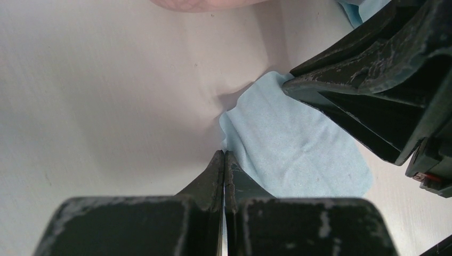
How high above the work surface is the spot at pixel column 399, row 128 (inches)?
Around 2.7 in

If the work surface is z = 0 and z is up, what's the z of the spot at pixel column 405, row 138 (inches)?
Around 2.8 in

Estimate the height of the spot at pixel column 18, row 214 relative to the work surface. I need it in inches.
Around 0.0 in

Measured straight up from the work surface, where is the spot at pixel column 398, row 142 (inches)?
Around 2.7 in

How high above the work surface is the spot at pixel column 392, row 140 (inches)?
Around 2.6 in

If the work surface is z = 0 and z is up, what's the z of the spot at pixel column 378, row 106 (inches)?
Around 2.4 in

